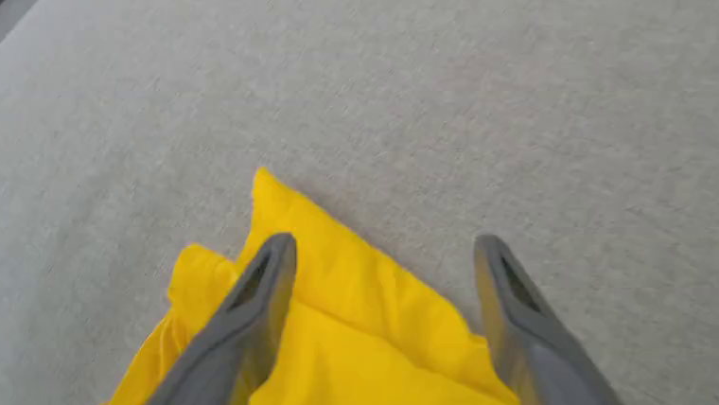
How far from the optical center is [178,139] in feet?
0.889

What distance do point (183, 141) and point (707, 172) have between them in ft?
0.840

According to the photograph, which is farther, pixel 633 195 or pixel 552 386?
pixel 633 195

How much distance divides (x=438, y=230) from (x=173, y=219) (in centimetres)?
14.0

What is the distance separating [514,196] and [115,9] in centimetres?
34.3

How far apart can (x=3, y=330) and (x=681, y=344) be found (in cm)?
32.7

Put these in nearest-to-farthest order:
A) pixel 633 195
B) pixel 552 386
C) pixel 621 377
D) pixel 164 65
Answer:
pixel 552 386 < pixel 621 377 < pixel 633 195 < pixel 164 65

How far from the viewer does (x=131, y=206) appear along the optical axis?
0.861 ft

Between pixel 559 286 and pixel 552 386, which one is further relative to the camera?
pixel 559 286

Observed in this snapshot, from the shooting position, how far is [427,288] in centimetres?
17.6

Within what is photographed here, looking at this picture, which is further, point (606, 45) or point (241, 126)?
point (241, 126)

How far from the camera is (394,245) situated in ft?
0.654

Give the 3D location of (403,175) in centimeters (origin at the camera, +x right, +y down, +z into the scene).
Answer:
(2.0, -1.2, 21.2)

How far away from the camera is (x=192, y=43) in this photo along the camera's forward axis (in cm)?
30.9

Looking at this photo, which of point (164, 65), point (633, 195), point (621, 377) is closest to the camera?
point (621, 377)

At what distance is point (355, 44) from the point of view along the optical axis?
0.852ft

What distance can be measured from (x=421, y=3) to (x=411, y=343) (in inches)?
7.41

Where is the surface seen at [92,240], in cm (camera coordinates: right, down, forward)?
(-14.8, 2.1, 26.5)

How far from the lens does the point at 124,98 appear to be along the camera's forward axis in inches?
12.07

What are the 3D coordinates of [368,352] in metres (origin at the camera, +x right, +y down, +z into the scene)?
(0.003, 0.053, 0.167)

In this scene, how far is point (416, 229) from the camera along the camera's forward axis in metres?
0.199

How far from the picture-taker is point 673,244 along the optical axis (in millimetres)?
164

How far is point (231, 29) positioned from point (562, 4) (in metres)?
0.200
